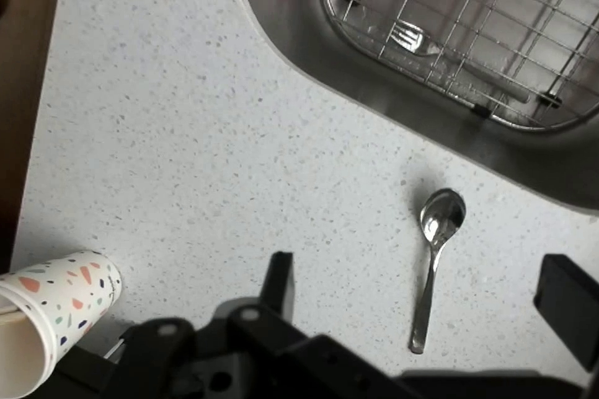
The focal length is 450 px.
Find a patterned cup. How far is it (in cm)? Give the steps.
Location: (76, 293)
Endpoints: (14, 272), (43, 382)
Apparent span = √((43 − 14)² + (382 − 272)²) = 114 px
Real span ≈ 8.2 cm
Depth = focal length × real span / apparent span = 450 × 8.2 / 114 = 32.4 cm
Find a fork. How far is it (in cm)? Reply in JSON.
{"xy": [412, 38], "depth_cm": 52.1}
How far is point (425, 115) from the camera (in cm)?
44.8
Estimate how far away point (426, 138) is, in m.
0.341
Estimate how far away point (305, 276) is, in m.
0.398
